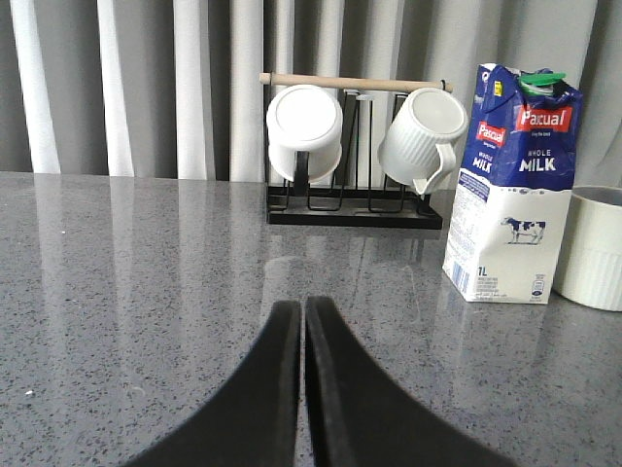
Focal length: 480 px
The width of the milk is 10.0 cm.
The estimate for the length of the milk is 20.0 cm.
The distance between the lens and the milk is 39.1 cm.
